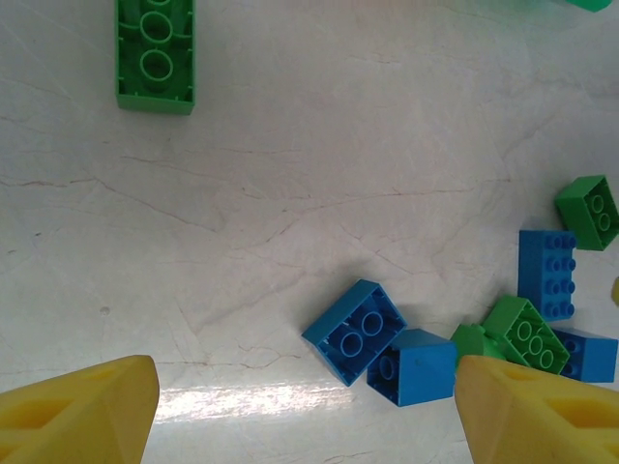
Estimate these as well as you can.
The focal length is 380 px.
Q: Is the small green studded plastic brick @ (587, 208) left or right of the robot hand?
A: Right
Q: Please find the distance between the blue brick @ (362, 323) and the gripper's fingertips. Roughly is fine.
A: Roughly 11 centimetres
Q: How far in the gripper's pointing direction does the small green studded plastic brick @ (587, 208) lie beyond the fingertips? Roughly is fine.
A: Roughly 19 centimetres
